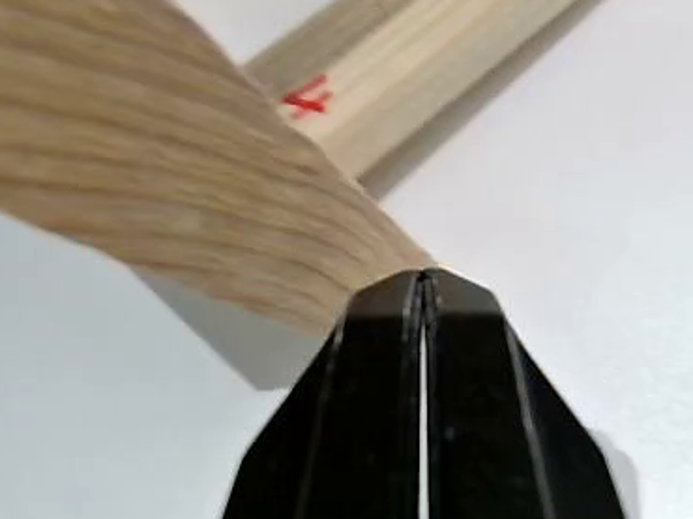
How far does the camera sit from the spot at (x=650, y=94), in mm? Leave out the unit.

137

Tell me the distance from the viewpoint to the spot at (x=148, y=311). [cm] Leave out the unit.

17.0

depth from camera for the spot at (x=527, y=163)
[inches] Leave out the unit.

5.6

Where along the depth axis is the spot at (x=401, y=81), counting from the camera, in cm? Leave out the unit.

13.9

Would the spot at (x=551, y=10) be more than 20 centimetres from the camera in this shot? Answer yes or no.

no

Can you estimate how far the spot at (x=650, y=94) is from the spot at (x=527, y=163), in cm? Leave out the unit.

3.6

